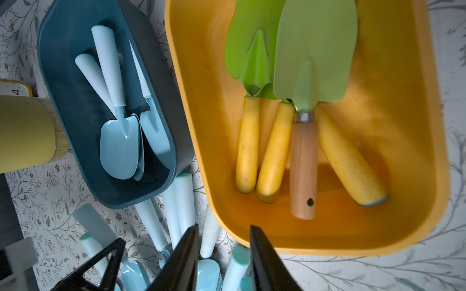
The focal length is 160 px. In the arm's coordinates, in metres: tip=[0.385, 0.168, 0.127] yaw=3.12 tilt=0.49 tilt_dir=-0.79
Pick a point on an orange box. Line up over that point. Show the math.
Orange box: pixel (387, 113)
Where the gripper would land: (256, 181)
Offset right in the image ~ 0.103 m
Offset up in the image ~ 0.068 m
Image right, in the arm's axes = (cos(yaw), sin(yaw)) = (cos(3.12), sin(3.12)) = (-1.000, 0.022)
Image up, in the arm's axes = (-sin(yaw), cos(yaw)) = (-0.022, -1.000)
Move = offset right * image right + offset up * image up = 0.103 * (-1.000, 0.022) + 0.068 * (-0.022, -1.000) = (-0.104, -0.066) m
New position = tip + move = (0.385, 0.168) + (-0.104, -0.066) = (0.281, 0.102) m
Distance to move = sqrt((-0.104)**2 + (-0.066)**2) = 0.123 m
Lined up before the move (within 0.02 m)? 0.123 >= 0.02, so no
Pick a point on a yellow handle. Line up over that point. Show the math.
Yellow handle: pixel (272, 168)
Where the gripper would land: (256, 181)
Offset right in the image ~ 0.017 m
Offset up in the image ~ 0.017 m
Image right, in the arm's axes = (cos(yaw), sin(yaw)) = (cos(3.12), sin(3.12)) = (-1.000, 0.022)
Image up, in the arm's axes = (-sin(yaw), cos(yaw)) = (-0.022, -1.000)
Move = offset right * image right + offset up * image up = 0.017 * (-1.000, 0.022) + 0.017 * (-0.022, -1.000) = (-0.017, -0.017) m
New position = tip + move = (0.385, 0.168) + (-0.017, -0.017) = (0.368, 0.151) m
Distance to move = sqrt((-0.017)**2 + (-0.017)**2) = 0.024 m
Lined up before the move (within 0.02 m)? 0.024 >= 0.02, so no
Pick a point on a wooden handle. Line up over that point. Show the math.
Wooden handle: pixel (304, 131)
Where the gripper would land: (256, 181)
Offset right in the image ~ 0.044 m
Offset up in the image ~ 0.054 m
Image right, in the arm's axes = (cos(yaw), sin(yaw)) = (cos(3.12), sin(3.12)) = (-1.000, 0.022)
Image up, in the arm's axes = (-sin(yaw), cos(yaw)) = (-0.022, -1.000)
Move = offset right * image right + offset up * image up = 0.044 * (-1.000, 0.022) + 0.054 * (-0.022, -1.000) = (-0.045, -0.053) m
New position = tip + move = (0.385, 0.168) + (-0.045, -0.053) = (0.340, 0.115) m
Distance to move = sqrt((-0.045)**2 + (-0.053)**2) = 0.070 m
Lined up before the move (within 0.02 m)? 0.070 >= 0.02, so no
